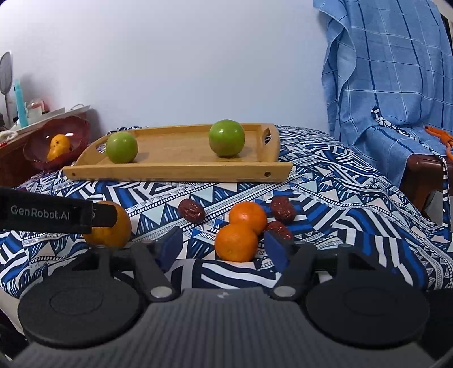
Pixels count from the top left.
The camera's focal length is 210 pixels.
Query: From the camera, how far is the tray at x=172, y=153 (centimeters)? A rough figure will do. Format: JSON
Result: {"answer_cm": 37}
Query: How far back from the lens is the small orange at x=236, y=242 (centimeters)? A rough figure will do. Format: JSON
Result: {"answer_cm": 16}
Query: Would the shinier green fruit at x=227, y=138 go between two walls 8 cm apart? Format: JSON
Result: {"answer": true}
